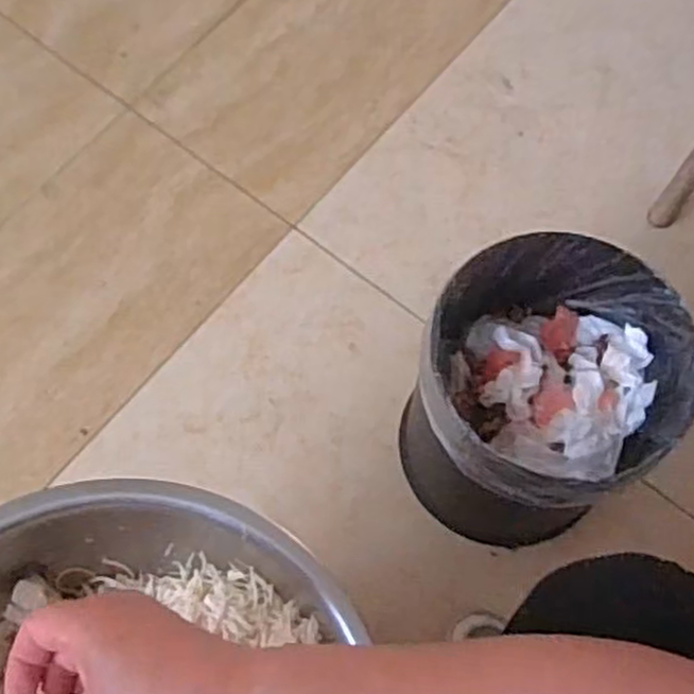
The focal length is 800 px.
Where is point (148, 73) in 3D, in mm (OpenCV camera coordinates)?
(-256, -341, 1078)

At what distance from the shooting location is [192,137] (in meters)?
1.034

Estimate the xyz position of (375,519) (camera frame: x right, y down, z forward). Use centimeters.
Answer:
(2.9, 18.8, 83.8)

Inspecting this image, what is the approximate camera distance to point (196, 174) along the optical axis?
3.316 ft

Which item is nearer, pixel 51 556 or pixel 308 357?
pixel 51 556

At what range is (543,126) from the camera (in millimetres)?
1045

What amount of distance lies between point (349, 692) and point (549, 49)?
97.8 centimetres

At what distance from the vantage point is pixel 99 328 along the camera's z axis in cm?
92.4

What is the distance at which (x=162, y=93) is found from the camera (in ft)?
3.490

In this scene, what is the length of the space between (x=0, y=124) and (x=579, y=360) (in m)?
0.768

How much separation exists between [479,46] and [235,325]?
1.619ft

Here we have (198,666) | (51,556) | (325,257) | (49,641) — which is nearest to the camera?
(198,666)

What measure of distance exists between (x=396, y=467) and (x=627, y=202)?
0.437m

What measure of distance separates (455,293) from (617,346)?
0.517ft

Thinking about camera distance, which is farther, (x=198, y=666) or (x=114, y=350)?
(x=114, y=350)

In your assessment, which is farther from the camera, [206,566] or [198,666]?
[206,566]

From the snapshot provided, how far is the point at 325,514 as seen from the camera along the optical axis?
0.838m

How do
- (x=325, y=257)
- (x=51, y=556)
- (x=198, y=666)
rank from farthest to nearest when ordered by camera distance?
(x=325, y=257) → (x=51, y=556) → (x=198, y=666)

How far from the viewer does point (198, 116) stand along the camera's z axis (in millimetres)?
1049

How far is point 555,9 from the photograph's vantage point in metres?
1.124

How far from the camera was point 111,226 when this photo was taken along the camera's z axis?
98.3cm

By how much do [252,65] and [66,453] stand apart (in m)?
0.556

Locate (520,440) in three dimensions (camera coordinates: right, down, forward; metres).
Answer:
(0.148, 0.084, 0.679)
